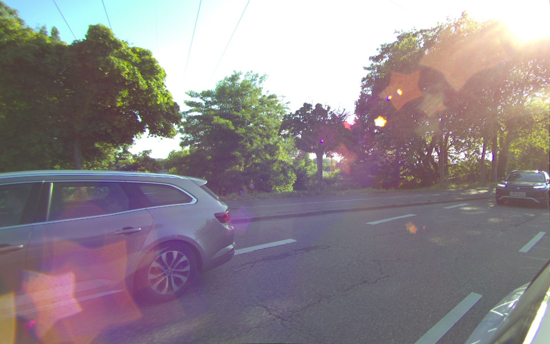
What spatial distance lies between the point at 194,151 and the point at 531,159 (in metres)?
67.2

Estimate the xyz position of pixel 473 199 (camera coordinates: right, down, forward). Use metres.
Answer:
(10.81, 1.55, 15.18)

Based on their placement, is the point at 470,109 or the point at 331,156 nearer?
the point at 331,156

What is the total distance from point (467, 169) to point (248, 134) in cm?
3262

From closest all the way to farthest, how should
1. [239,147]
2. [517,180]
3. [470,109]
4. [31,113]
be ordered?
[31,113] → [517,180] → [470,109] → [239,147]

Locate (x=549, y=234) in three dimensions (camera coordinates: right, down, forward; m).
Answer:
(6.53, 1.49, 6.67)

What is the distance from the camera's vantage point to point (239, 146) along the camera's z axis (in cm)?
2620

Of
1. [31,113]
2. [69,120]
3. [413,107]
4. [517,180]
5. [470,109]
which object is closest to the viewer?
[31,113]

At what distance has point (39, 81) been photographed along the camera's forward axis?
7.50 metres

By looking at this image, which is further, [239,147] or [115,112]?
[239,147]

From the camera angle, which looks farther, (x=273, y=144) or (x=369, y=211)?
(x=273, y=144)

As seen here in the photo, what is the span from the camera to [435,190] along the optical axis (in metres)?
18.0

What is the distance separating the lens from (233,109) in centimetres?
2791

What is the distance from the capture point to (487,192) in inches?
713

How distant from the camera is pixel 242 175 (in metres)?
25.9

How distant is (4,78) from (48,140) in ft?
7.03

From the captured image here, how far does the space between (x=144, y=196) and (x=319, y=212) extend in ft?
23.0

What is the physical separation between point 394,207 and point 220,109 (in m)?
20.1

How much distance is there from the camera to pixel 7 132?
27.7 ft

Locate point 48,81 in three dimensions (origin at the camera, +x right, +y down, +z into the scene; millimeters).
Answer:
(-5979, -2237, 7623)

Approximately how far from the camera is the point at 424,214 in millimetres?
9610

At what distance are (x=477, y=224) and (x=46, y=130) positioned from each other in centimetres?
1277

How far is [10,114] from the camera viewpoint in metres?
8.53
